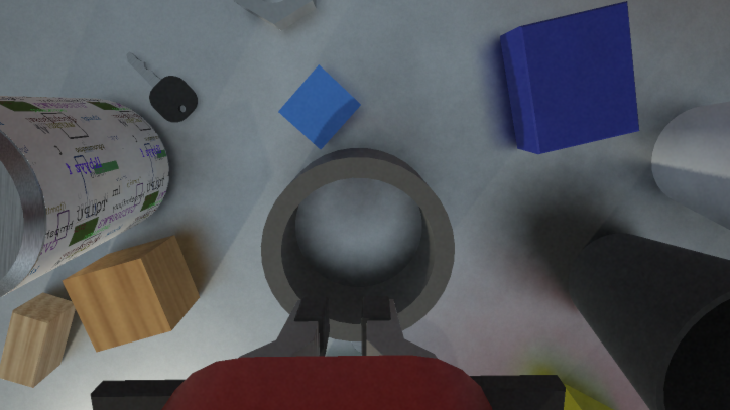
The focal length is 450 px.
Quick one: fingertip distance to the key at pixel 166,93? Tell me briefly.
Answer: Roughly 0.165 meters.
sideways move needed to align with the can at pixel 42,185? Tell me briefly.
Answer: Maybe 0.102 meters to the left.
You're looking through the wrist camera. How would you move to aim straight at the cup at pixel 721,356? Tell me briefly.
Answer: Jog 0.190 meters to the right and 0.052 meters down.
relative position of the nut at pixel 278,10 wrt fingertips in gripper coords
Tell me briefly.
Answer: Looks like 0.036 meters to the left, 0.120 meters up and 0.086 meters forward.
